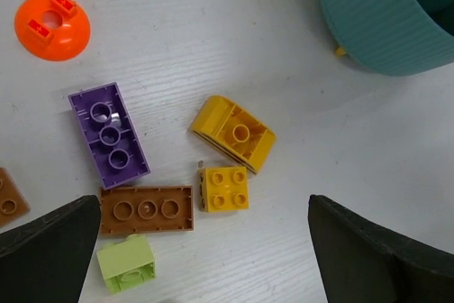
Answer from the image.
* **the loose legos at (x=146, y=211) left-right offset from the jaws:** 1.6 inches to the left
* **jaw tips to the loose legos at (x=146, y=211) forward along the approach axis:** 1.9 inches
